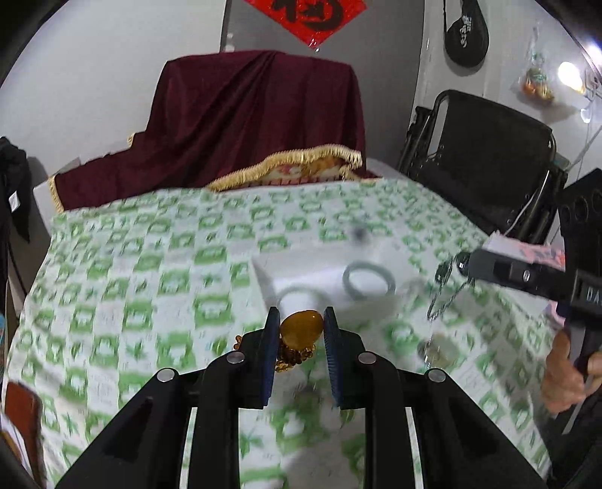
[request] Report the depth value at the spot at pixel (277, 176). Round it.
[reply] 51 cm
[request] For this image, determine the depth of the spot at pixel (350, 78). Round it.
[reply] 38 cm
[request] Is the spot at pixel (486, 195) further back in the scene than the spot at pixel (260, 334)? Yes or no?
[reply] yes
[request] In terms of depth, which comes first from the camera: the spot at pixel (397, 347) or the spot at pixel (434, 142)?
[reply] the spot at pixel (397, 347)
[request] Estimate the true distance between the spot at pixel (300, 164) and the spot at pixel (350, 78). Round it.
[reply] 24 cm
